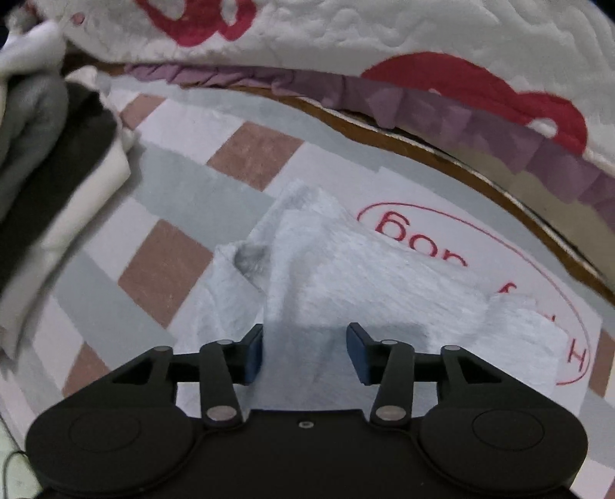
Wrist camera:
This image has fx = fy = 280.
- Find the difference in distance from the camera, point [82, 289] versus point [396, 288].
- 0.075 m
- Find the difference in distance from the camera, point [72, 281] versus point [350, 33].
- 0.060 m
- Find the difference in distance from the camera, point [203, 109] versus point [424, 148].
- 0.068 m
- Work out how far point [203, 109] is from point [396, 288].
- 0.305 m
- Along the viewing direction, how far away is point [531, 268]?
- 0.187 m
- distance point [82, 289] and point [350, 33]
- 0.359 m
